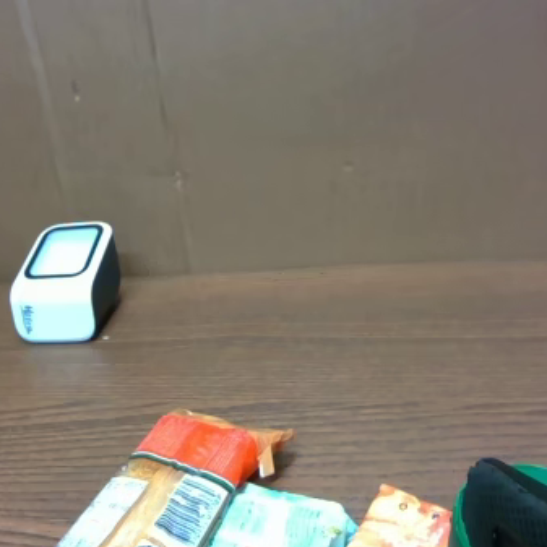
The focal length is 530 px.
Taking its longest dimension, the barcode at (x=195, y=502) measures about 37 millimeters.
The 3D distance between the barcode at (x=195, y=502) and the teal packet at (x=286, y=533) comes to 51 millimeters.
The real width of the barcode at (x=195, y=502) is roughly 24 millimeters.
Looking through the camera, the teal packet at (x=286, y=533) is about 272 millimeters away.
